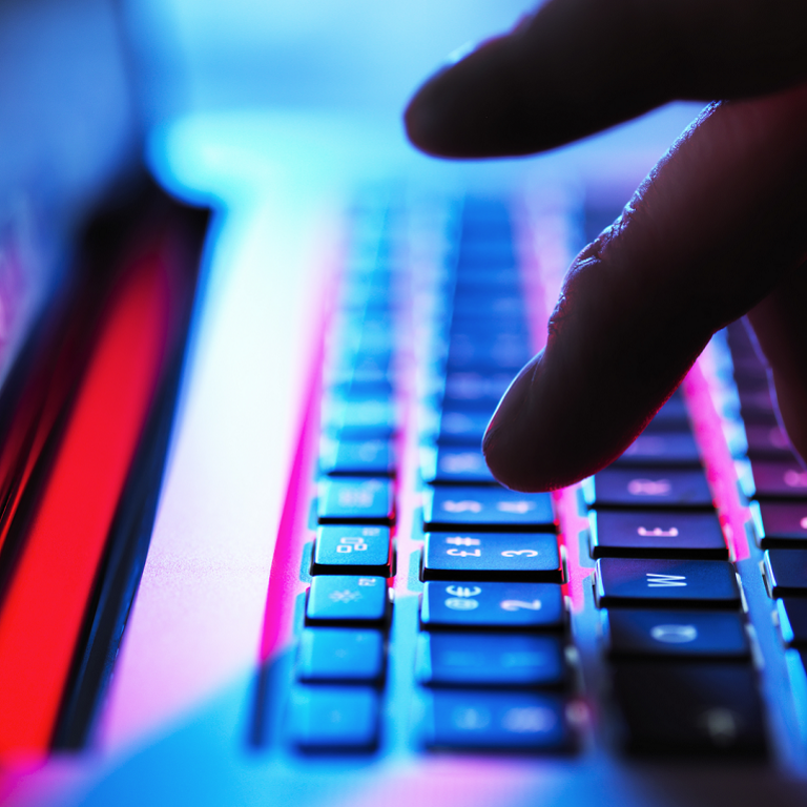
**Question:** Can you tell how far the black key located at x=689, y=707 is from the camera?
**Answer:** about 0.122 m

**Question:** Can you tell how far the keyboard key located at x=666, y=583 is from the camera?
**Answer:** about 0.137 m

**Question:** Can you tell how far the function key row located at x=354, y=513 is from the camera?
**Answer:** about 0.151 m

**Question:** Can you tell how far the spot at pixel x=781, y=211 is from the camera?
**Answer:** about 0.129 m

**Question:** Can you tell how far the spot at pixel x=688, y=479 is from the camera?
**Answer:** about 0.160 m

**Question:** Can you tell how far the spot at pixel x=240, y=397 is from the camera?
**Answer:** about 0.181 m

